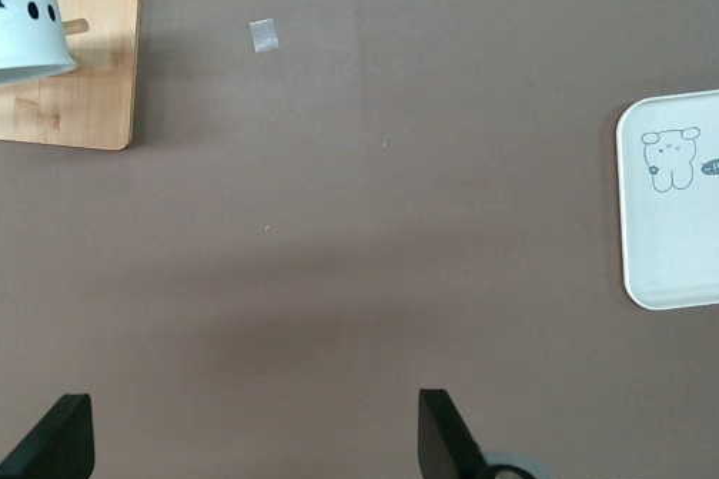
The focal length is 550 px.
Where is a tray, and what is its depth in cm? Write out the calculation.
Position in the image: (681, 143)
Edge pixels: (681, 96), (681, 307)
Span in the image = 307 - 96 = 211 px
Actual span ≈ 21.7 cm
Distance = focal length × actual span / span in the image = 550 × 21.7 / 211 = 56.6 cm
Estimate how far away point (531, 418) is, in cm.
58.7
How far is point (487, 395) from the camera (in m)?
0.58
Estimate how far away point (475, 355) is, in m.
0.58
